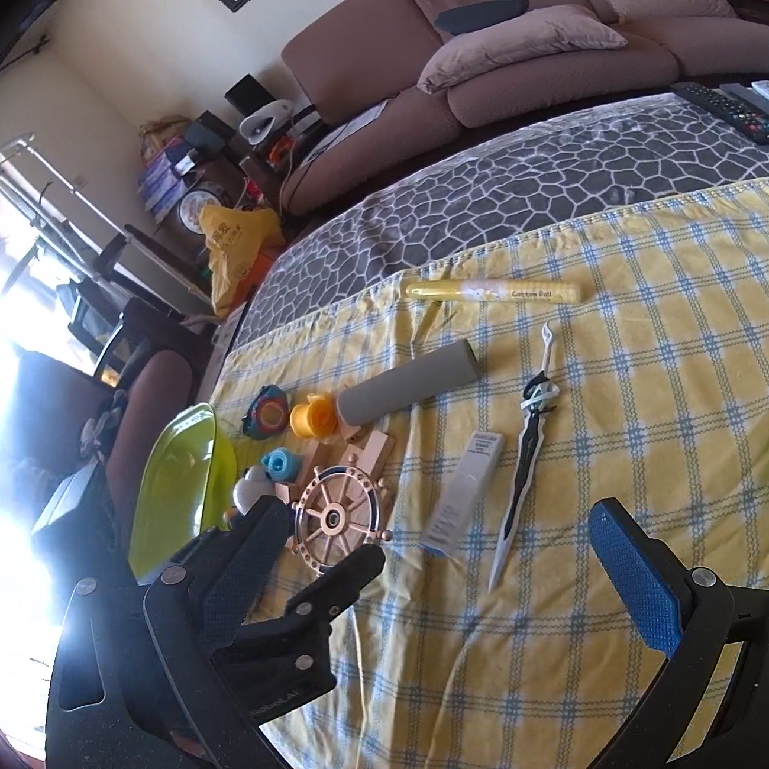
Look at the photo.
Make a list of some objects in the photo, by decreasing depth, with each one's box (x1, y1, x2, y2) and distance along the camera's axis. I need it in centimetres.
1. yellow plastic bag: [199, 204, 286, 317], 86.9 cm
2. green plastic bowl: [128, 404, 237, 580], 38.0 cm
3. orange plastic toy: [290, 394, 338, 440], 26.8 cm
4. blue plastic toy: [261, 448, 302, 483], 25.9 cm
5. yellow tube: [402, 280, 581, 304], 25.8 cm
6. gray cylinder: [337, 340, 479, 426], 22.7 cm
7. black and white toy sword: [489, 323, 560, 592], 20.6 cm
8. white rectangular box: [421, 432, 504, 557], 20.1 cm

